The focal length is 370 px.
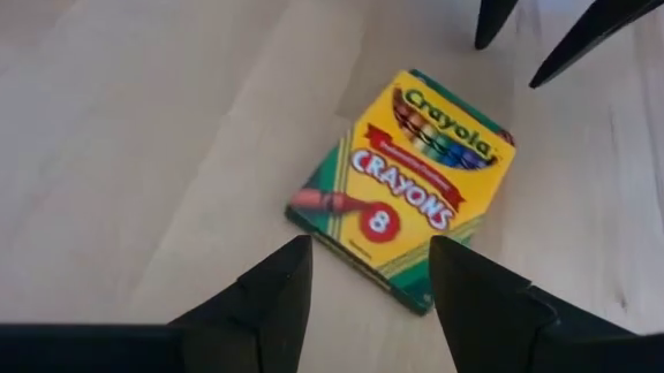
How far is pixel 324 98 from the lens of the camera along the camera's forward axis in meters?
0.19

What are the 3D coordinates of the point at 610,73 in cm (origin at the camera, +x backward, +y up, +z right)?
(-24.9, 7.7, 18.9)

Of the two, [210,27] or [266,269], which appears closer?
[266,269]

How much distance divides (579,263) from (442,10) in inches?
6.69

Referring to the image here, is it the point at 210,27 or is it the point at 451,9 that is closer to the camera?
the point at 210,27

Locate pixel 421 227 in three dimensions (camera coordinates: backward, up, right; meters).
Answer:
(-0.154, -0.017, 0.037)

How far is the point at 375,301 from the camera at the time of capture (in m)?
0.15

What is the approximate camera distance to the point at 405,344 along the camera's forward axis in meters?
0.15

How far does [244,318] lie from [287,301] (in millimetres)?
14

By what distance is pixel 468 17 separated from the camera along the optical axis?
24.2cm

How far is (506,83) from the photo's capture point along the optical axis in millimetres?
222

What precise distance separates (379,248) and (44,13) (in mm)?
191

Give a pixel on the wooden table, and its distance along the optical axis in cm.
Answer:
[136, 127], 16.2 cm

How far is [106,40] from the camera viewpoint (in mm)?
178

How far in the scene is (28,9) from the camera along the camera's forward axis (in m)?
0.18

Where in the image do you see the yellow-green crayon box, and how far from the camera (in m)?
[405,187], 0.160 m

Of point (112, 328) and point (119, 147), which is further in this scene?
point (119, 147)

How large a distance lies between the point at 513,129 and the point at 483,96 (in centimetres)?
2.6

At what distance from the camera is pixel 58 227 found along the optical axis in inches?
5.45
